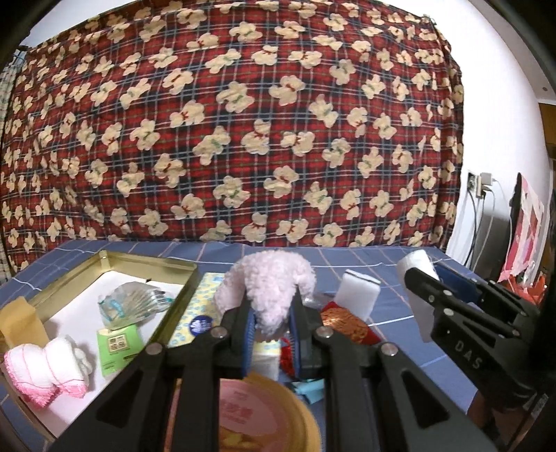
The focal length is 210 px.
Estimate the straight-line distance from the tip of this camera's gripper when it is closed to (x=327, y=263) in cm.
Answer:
32.6

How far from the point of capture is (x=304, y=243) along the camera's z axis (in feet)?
1.721

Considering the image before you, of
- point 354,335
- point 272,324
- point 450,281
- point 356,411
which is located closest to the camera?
point 356,411

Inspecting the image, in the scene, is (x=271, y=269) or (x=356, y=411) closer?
(x=356, y=411)

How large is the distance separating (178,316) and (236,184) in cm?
32.0

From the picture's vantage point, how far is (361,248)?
1.719 ft

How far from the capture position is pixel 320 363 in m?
0.064

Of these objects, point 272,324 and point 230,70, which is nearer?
point 272,324

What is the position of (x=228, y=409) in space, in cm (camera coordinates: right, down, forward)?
(-2.6, 10.3, 9.5)

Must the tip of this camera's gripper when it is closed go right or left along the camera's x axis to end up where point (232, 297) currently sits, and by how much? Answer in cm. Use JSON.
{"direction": "left", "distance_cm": 2.0}

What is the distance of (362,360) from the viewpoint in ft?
0.209

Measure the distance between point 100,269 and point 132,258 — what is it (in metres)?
0.073

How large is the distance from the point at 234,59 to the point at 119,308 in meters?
0.492

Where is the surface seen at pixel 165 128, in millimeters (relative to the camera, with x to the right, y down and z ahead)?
(-222, -228, 360)

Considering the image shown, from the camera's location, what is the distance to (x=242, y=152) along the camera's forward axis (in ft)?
1.352

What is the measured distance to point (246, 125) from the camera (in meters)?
0.390

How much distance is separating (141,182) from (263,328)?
0.450 metres

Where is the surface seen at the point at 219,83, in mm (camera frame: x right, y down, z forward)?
(-108, -319, 345)

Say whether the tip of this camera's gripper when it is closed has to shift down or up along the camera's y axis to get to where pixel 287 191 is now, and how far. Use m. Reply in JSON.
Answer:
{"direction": "up", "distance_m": 0.137}

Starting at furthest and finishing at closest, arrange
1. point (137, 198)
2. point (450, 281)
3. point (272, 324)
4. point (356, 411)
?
1. point (137, 198)
2. point (450, 281)
3. point (272, 324)
4. point (356, 411)

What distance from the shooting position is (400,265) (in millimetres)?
159

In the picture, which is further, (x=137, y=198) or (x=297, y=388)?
(x=137, y=198)

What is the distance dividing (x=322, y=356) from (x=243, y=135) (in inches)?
16.67

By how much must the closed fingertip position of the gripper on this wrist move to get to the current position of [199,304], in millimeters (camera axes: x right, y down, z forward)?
(-70, 30, 62)

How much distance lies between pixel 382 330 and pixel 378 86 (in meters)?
0.556

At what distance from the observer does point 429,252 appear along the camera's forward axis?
0.522 m

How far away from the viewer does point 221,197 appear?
44.3cm
